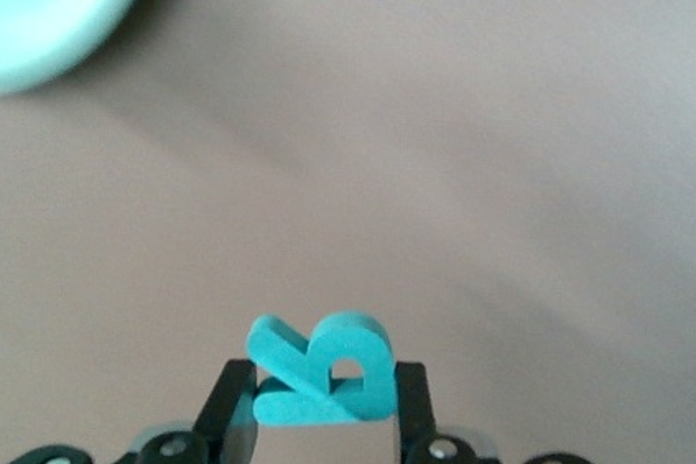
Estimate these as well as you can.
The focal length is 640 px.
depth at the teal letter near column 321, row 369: 14.8 cm
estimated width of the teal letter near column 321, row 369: 3.1 cm
